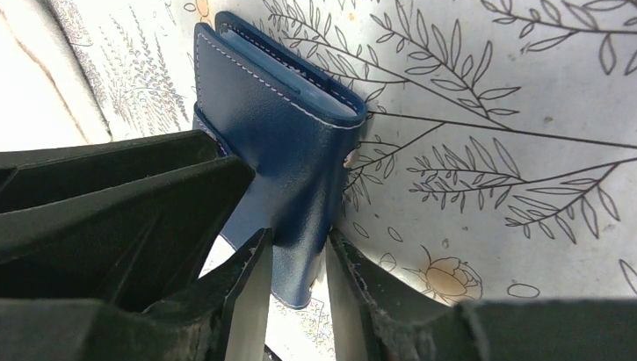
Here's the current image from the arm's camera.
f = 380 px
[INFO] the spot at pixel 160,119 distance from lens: 24.3 centimetres
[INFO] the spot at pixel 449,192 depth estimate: 10.2 centimetres
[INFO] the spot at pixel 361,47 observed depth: 10.4 centimetres
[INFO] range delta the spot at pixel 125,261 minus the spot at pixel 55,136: -24.2 centimetres
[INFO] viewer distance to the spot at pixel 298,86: 11.8 centimetres
